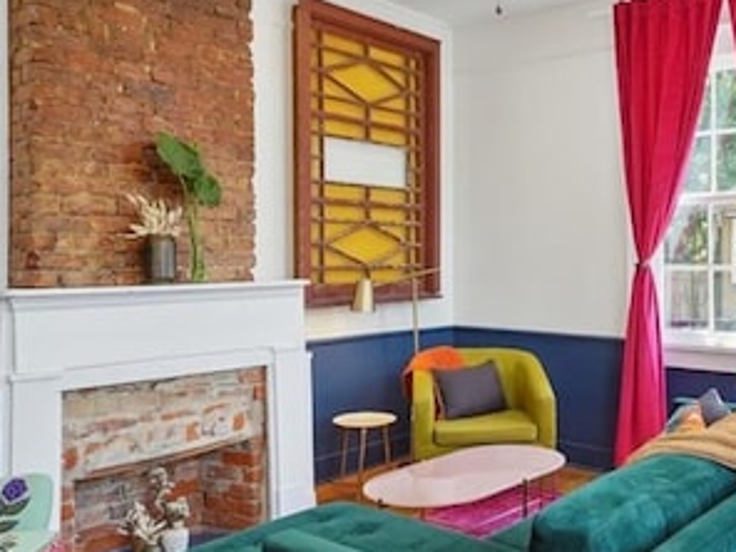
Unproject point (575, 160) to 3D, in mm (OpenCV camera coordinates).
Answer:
(1323, -738, 4601)

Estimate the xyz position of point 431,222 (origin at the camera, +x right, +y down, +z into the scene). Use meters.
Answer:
(0.46, -0.37, 5.23)

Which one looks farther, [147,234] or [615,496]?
[147,234]

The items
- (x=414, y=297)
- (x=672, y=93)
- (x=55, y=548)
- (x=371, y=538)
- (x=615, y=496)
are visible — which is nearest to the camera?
(x=615, y=496)

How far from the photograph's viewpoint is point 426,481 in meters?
3.18

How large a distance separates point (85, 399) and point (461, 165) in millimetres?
2898

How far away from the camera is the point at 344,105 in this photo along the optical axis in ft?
15.4

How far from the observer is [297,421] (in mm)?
4023

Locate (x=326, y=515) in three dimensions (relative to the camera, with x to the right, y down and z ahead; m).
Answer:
(-0.11, 0.74, 2.43)

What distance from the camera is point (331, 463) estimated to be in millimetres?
4746

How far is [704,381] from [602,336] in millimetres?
714

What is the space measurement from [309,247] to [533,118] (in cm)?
168

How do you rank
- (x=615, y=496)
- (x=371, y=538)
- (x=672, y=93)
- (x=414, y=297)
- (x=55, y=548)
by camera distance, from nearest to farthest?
(x=615, y=496), (x=371, y=538), (x=55, y=548), (x=672, y=93), (x=414, y=297)

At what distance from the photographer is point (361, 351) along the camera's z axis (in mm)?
4841

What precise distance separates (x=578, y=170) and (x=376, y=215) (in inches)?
52.3

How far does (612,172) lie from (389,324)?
5.76 feet

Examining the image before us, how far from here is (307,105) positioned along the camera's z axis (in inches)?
174

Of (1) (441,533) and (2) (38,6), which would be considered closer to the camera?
(1) (441,533)

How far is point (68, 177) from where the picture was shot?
3.43 metres

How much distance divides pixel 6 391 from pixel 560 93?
335 cm

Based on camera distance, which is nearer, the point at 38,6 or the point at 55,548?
the point at 55,548

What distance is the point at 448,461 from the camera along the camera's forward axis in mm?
3483

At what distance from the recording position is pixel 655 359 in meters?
4.08
